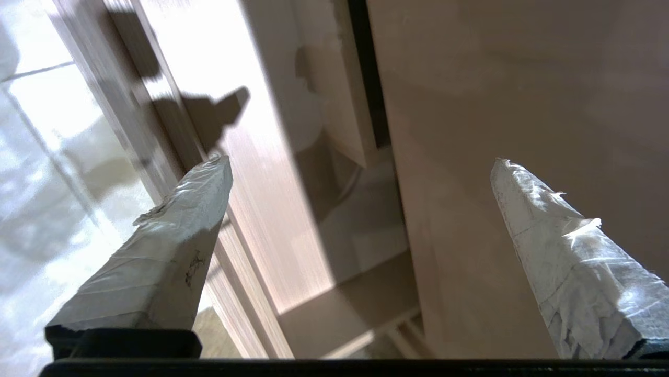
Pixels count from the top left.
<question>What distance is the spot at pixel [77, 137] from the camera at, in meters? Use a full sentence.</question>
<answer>The spot at pixel [77, 137] lies at roughly 0.595 meters from the camera.</answer>
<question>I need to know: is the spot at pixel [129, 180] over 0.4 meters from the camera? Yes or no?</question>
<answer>yes</answer>
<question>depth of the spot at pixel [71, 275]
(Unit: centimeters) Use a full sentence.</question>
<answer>From where the picture was taken, the spot at pixel [71, 275] is about 66.8 centimeters away.</answer>
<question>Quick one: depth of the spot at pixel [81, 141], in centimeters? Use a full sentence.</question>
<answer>Measured from the camera, the spot at pixel [81, 141] is 59.8 centimeters away.</answer>
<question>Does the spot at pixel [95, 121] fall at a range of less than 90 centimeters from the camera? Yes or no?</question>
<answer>yes</answer>
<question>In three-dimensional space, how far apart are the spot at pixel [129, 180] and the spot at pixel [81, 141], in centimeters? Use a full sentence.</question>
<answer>The real-world distance between the spot at pixel [129, 180] and the spot at pixel [81, 141] is approximately 10.2 centimeters.</answer>
